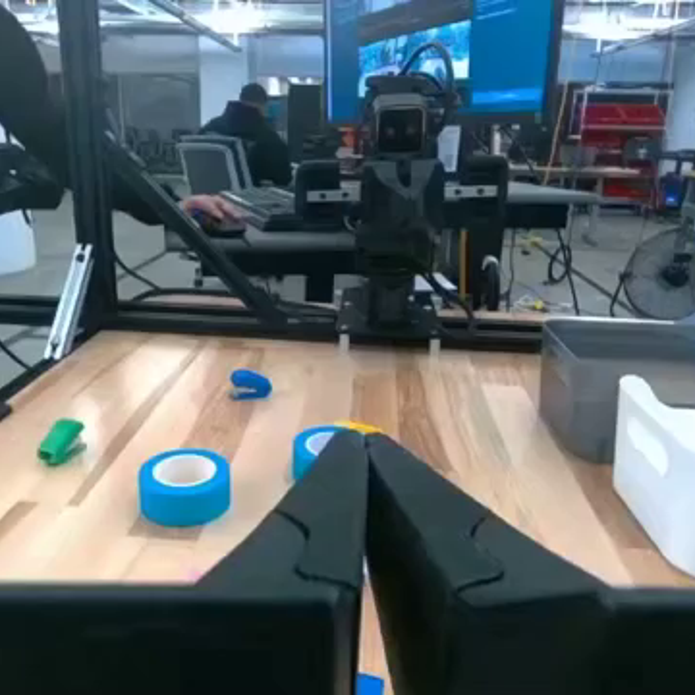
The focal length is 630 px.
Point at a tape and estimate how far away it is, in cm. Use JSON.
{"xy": [184, 473], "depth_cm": 43.4}
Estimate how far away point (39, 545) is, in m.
0.383
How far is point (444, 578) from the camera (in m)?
0.061
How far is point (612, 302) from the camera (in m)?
3.427
